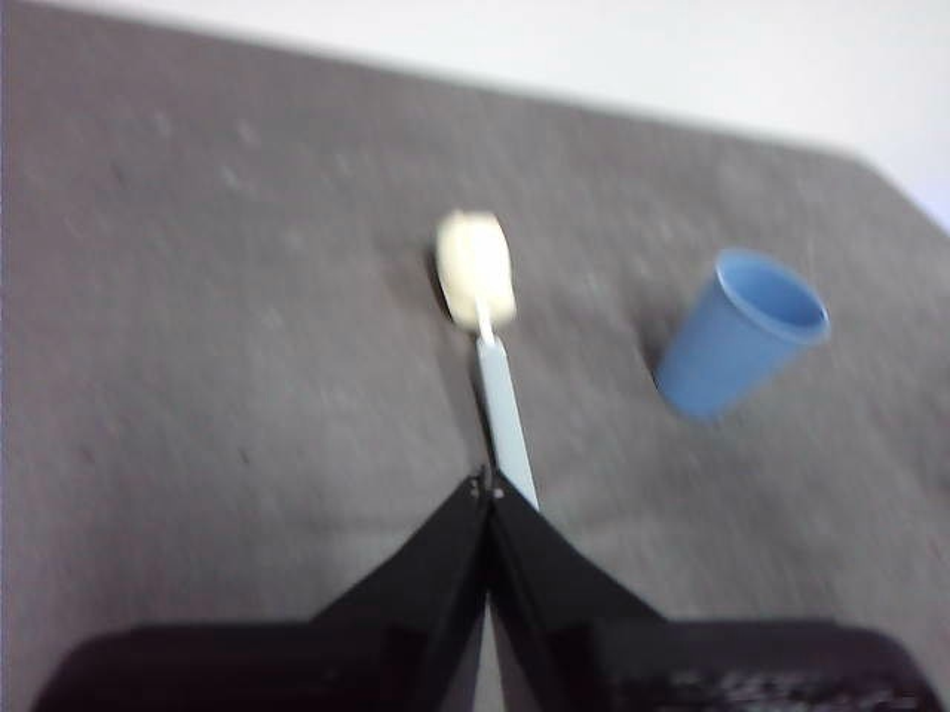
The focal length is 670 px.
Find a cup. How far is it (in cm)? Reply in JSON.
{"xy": [707, 352], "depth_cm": 45.9}
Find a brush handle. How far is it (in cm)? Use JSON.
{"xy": [512, 463], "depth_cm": 39.4}
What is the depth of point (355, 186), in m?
0.571
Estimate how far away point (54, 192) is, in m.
0.450
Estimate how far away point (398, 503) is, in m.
0.372
